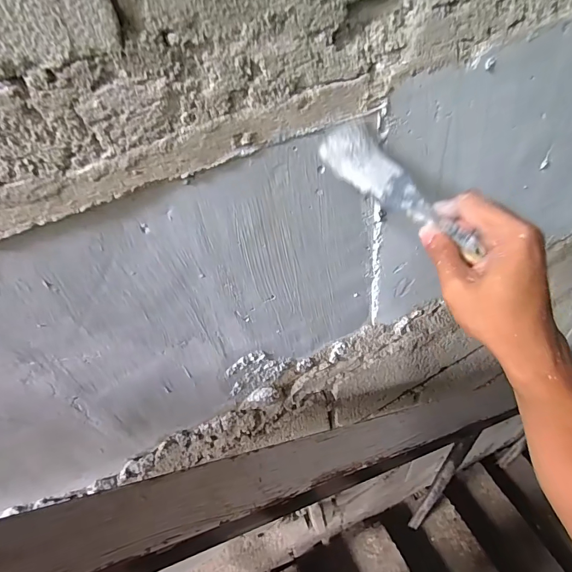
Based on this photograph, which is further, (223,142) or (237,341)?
(237,341)

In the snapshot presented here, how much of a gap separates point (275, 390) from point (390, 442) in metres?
0.159

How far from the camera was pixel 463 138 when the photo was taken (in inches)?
15.36

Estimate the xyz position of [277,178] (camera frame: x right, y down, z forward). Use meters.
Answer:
(-0.005, -0.085, 0.329)

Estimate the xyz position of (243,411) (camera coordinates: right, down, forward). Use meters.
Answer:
(-0.054, 0.165, 0.497)

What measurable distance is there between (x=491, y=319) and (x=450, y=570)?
1.510 metres

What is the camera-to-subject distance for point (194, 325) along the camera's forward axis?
0.385 meters

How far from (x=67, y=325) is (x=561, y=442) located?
0.395 metres

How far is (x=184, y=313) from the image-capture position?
370mm

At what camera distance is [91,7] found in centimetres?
22.6

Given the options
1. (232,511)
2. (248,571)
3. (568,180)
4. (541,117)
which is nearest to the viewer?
(232,511)

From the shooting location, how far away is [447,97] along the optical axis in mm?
352

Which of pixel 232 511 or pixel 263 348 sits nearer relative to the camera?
pixel 232 511

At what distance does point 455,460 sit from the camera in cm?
82.6

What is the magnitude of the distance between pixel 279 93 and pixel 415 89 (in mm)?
123

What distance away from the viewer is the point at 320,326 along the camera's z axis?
0.475 metres

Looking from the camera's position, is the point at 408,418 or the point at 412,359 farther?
the point at 412,359

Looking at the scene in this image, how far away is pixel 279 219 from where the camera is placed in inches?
13.90

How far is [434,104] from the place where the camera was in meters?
0.351

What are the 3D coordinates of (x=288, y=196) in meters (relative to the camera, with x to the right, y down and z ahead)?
(0.004, -0.074, 0.344)

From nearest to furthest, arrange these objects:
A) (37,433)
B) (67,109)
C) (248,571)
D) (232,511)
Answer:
(67,109) < (232,511) < (37,433) < (248,571)

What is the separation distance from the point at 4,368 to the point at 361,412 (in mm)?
498

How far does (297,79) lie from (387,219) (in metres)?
0.170
